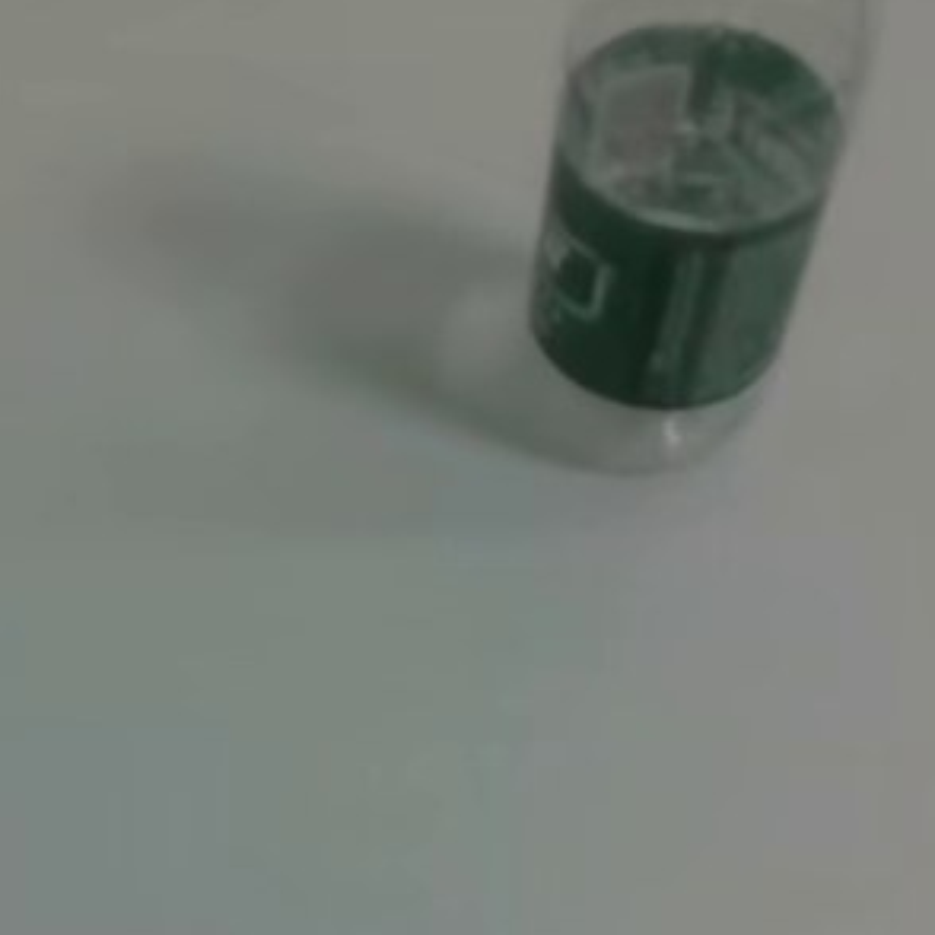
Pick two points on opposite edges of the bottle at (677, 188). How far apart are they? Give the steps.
Real span ≈ 5.2 cm
Opposite edges: (552, 169), (823, 211)
Span in pixels = √((823 − 552)² + (211 − 169)²) = 274 px
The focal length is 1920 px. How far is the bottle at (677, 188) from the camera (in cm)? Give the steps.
Distance from the camera = focal length × real span ÷ span in pixels = 1920 × 5.2 ÷ 274 = 36.4 cm
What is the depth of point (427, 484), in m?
0.414
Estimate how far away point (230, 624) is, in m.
0.393
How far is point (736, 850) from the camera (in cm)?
36.3
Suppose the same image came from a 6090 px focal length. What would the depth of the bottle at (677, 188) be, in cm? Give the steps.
Distance from the camera = focal length × real span ÷ span in pixels = 6090 × 5.2 ÷ 274 = 115.6 cm
